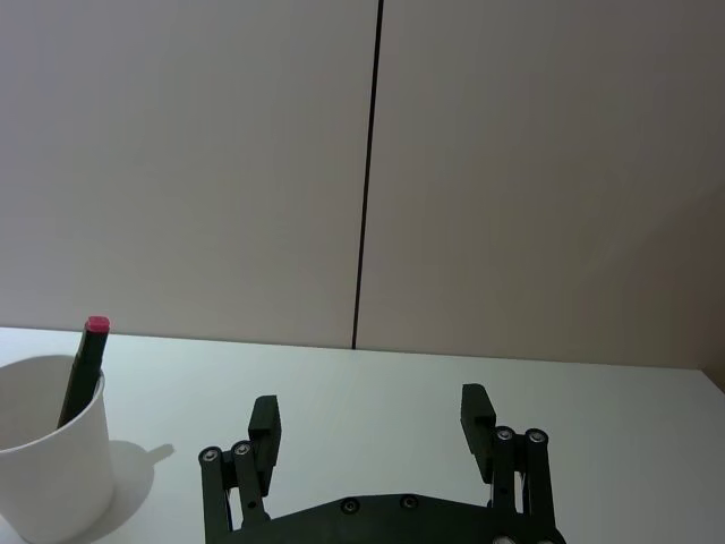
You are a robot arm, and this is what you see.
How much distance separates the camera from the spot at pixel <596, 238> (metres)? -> 0.446 metres.
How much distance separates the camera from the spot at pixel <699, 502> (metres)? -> 0.379 metres.
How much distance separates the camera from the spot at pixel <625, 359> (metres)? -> 0.514 metres.
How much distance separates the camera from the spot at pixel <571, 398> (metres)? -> 0.468 metres.
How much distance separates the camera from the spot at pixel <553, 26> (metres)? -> 0.362 metres.
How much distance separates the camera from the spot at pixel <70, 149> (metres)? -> 0.420 metres.
